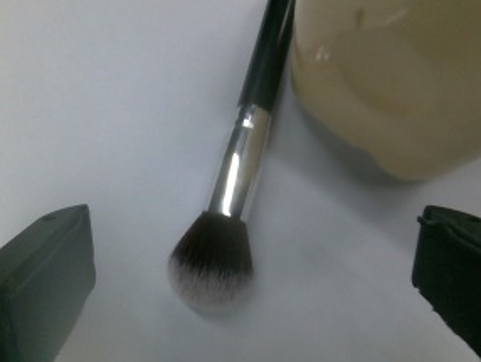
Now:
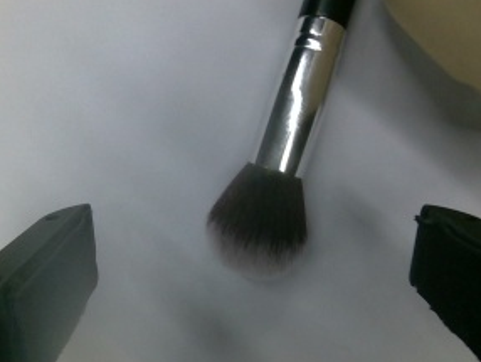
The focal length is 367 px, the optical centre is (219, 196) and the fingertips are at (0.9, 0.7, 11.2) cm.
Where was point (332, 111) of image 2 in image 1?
[266, 174]
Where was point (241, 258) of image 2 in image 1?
[195, 285]
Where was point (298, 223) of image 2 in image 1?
[244, 256]
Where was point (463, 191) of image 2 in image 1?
[373, 231]
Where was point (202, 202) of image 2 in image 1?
[166, 252]
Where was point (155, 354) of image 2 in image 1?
out of view
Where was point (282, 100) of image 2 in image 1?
[227, 163]
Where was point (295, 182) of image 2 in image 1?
[240, 225]
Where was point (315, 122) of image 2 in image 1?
[253, 179]
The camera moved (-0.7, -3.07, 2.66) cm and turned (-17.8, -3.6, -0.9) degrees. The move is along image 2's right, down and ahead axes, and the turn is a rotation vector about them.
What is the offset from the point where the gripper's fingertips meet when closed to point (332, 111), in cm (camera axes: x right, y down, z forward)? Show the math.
Same point in image 1: (266, 174)
Lens distortion: small
Without the rotation = (266, 174) rotated by (17.8, 3.6, 0.9) degrees = (295, 54)
Shift in y = 54 − 111 = -57 px
Pixels from centre = 54 − 196 = -142 px
Depth = (focal length × move down − pixels from centre × move ahead) / shift = (367 × (-3.07) − (-142) × 2.66) / (-57) = (-1126.69 − (-377.72)) / (-57) = -748.97 / (-57) = 13.1 cm
Right of the camera = (x − centre x) × depth / focal length = (332 − 219) × 13.1 / 367 = 4.0 cm
Down from the camera = (y − centre y) × depth / focal length = (111 − 196) × 13.1 / 367 = -3.0 cm
From the fingertips = (right, down, depth) − fingertips = (4.0, -3.0, 13.1) − (0.9, 0.7, 11.2) = (3.1, -3.7, 1.9) cm
Between the fingers? no
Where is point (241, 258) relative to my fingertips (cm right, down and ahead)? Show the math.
Same point in image 1: (195, 285)
Lens distortion: small
Without the rotation = (195, 285) rotated by (17.8, 3.6, 0.9) degrees = (218, 169)
Shift in y = 169 − 258 = -89 px
Pixels from centre = 169 − 196 = -27 px
Depth = (focal length × move down − pixels from centre × move ahead) / shift = (367 × (-3.07) − (-27) × 2.66) / (-89) = (-1126.69 − (-71.82)) / (-89) = -1054.87 / (-89) = 11.9 cm
Right of the camera = (x − centre x) × depth / focal length = (241 − 219) × 11.9 / 367 = 0.7 cm
Down from the camera = (y − centre y) × depth / focal length = (258 − 196) × 11.9 / 367 = 2.0 cm
From the fingertips = (right, down, depth) − fingertips = (0.7, 2.0, 11.9) − (0.9, 0.7, 11.2) = (-0.2, 1.3, 0.7) cm
Between the fingers? maybe
